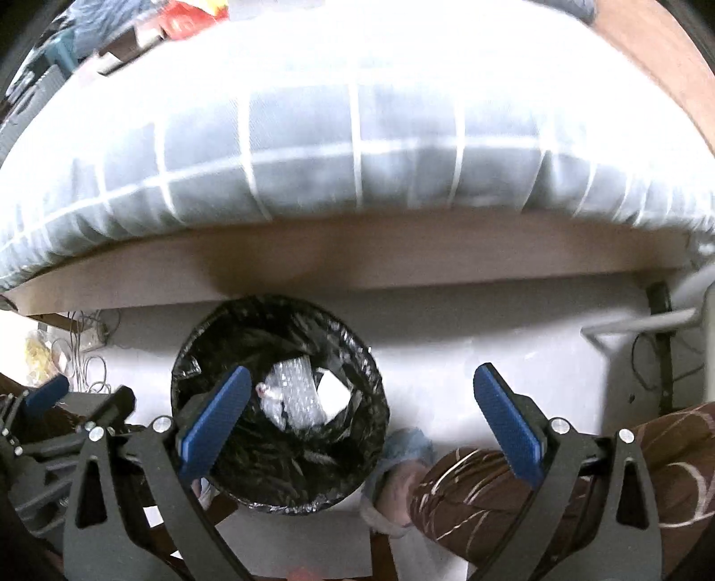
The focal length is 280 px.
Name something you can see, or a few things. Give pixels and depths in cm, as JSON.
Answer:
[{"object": "crumpled bubble wrap", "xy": [293, 396], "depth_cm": 49.1}, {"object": "pale floor", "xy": [447, 358], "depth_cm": 55.7}]

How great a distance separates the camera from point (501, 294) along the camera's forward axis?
600mm

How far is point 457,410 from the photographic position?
0.524 metres

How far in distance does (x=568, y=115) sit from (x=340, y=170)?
0.136 meters

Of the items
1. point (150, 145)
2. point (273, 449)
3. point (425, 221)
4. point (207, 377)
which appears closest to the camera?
point (150, 145)

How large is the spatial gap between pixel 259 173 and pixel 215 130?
0.031 meters

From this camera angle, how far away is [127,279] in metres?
0.227

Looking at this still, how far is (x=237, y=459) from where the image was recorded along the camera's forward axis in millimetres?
315

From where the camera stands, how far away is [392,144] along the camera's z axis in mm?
108

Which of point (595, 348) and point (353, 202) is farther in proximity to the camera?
point (595, 348)

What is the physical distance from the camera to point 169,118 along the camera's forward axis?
0.290 ft

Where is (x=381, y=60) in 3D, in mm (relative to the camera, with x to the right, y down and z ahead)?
(8, -108, 95)

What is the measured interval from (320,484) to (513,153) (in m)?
0.376

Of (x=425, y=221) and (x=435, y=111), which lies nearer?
(x=435, y=111)

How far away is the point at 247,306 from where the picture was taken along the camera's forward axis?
314 mm

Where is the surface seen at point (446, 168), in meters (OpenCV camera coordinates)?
(0.038, -0.057, 0.116)

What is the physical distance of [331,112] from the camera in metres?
0.100

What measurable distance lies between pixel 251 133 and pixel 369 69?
0.199ft
